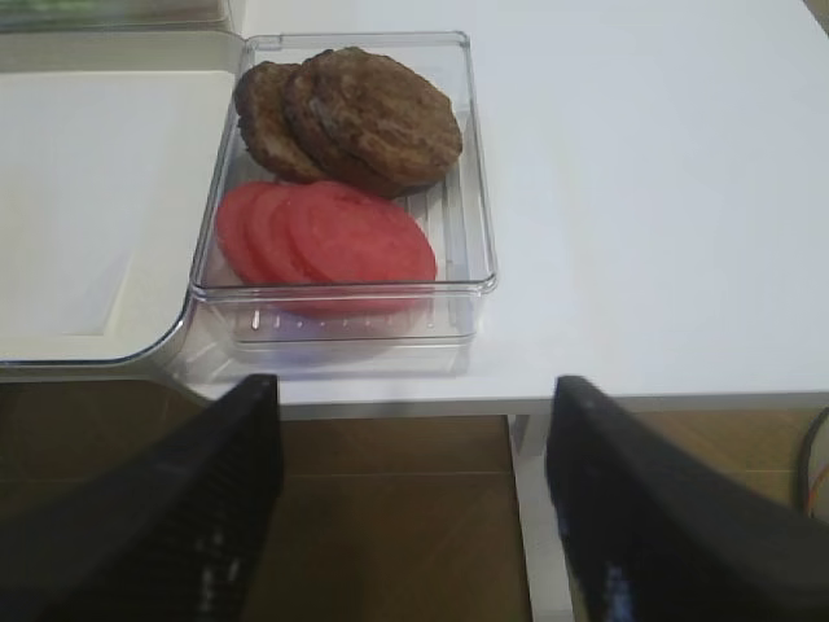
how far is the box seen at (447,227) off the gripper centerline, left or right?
0.018 m to the right

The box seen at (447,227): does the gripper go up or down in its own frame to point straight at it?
down

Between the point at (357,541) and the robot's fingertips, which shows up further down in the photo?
the point at (357,541)

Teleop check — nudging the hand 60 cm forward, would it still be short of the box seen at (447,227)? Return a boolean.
false

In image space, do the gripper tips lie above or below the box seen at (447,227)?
below

